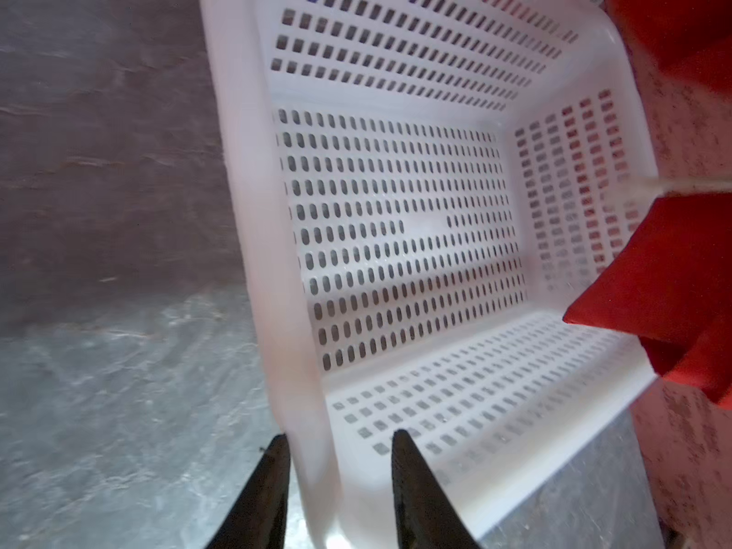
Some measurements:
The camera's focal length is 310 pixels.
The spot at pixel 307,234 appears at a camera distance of 0.202 m.
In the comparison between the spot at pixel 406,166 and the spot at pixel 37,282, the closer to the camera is the spot at pixel 37,282.
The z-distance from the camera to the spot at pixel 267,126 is 0.099 m.
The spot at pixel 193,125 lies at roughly 0.180 m from the camera.
